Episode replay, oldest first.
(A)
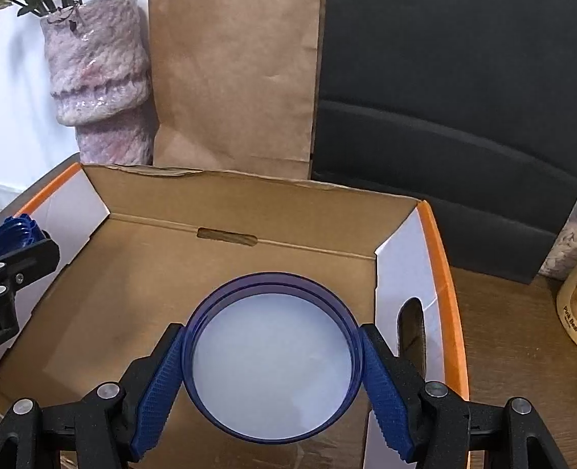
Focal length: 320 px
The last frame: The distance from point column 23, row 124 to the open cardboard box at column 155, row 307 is 626 mm.
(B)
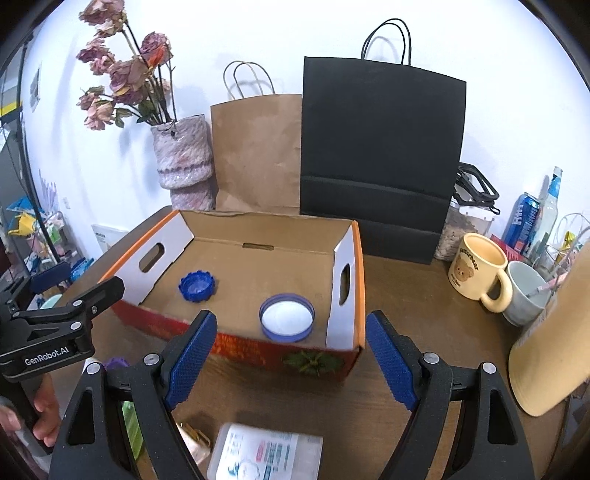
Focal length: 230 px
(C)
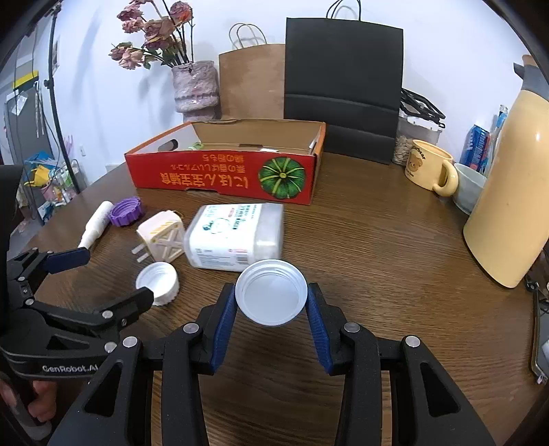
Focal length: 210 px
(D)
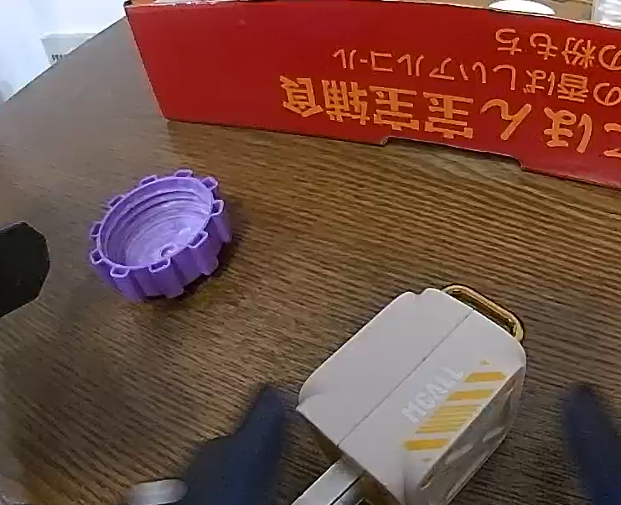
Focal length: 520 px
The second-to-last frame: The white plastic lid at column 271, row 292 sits 113 mm from the camera.
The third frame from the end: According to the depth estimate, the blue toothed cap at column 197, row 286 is 303 mm from the camera.
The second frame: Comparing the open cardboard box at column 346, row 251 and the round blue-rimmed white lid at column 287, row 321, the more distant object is the open cardboard box.
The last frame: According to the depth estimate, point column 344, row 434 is 95 mm from the camera.
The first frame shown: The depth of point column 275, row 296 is 121 mm.
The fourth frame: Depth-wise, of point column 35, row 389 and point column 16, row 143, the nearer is point column 35, row 389.
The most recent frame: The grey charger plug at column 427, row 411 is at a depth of 94 mm.
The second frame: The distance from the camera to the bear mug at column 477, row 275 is 259 mm.
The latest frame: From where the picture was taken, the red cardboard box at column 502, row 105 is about 171 mm away.
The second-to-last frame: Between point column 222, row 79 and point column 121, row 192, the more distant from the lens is point column 222, row 79.
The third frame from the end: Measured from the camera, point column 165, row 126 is 337 mm away.
